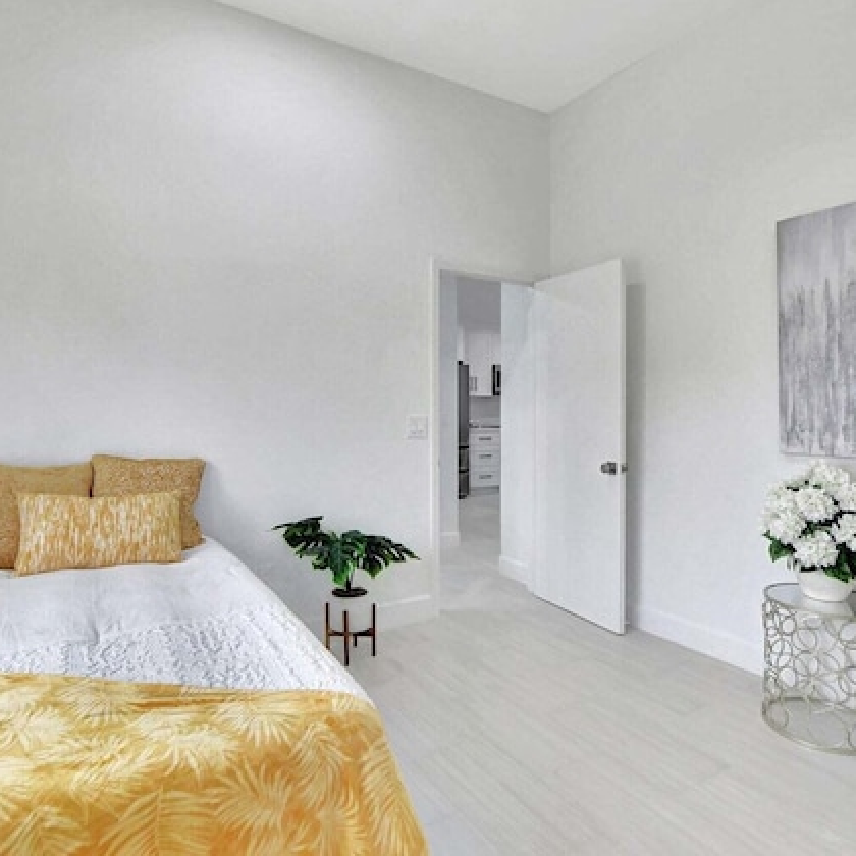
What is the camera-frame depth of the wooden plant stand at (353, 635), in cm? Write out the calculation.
Opposite edges: (345, 608), (345, 668)
True size across the line of sight ≈ 28.9 cm
Apparent size = 668 - 608 = 60 px
Focal length ≈ 600 px
Depth = focal length * true size / apparent size = 600 * 28.9 / 60 = 289.0 cm
